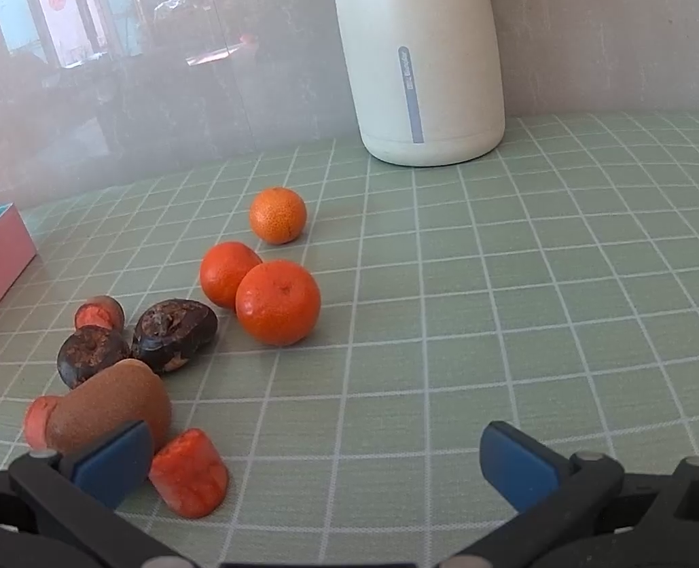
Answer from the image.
[request] Camera distance of the spot at <253, 54>?
[reply] About 49 cm
[request] Judge whether the spot at <18, 424> lies more than 50 cm away from the camera. (yes/no)
[reply] No
[request] Is the spot at <539, 396> nearer to the camera than the spot at <603, 222>, or the other way round?
[reply] The spot at <539, 396>
[request] If you measured from the camera, would the spot at <438, 329> or the spot at <44, 98> be closer?
[reply] The spot at <438, 329>
[request] Looking at this photo, what's the depth of the spot at <323, 278>?
[reply] About 31 cm
